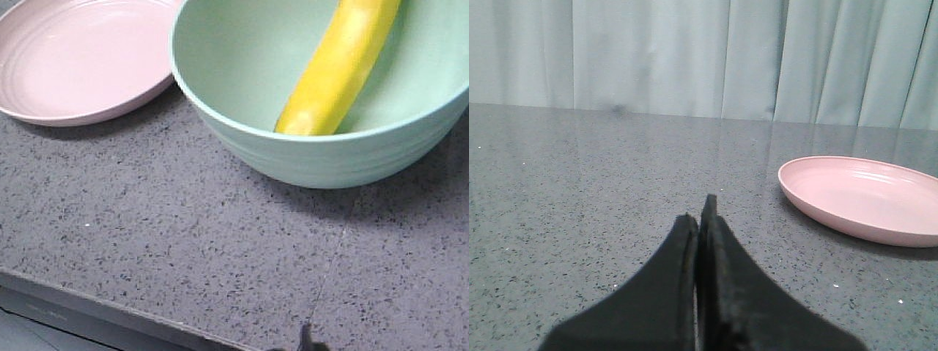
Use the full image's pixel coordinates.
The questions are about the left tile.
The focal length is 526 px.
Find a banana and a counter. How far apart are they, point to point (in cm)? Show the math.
Banana: at (340, 62), depth ≈ 34.3 cm
Counter: at (328, 267), depth ≈ 33.3 cm
Offset in the image plane ≈ 13.3 cm
Depth offset = 34.3 - 33.3 = 1.0 cm
Straight-line distance = √(offset in the image plane² + depth offset²) = √(13.3² + 1.0²) = 13.3 cm
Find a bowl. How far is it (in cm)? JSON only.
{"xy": [377, 139], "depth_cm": 26.5}
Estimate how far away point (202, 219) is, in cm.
36.4
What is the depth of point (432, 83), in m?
0.365
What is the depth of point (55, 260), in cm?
35.9
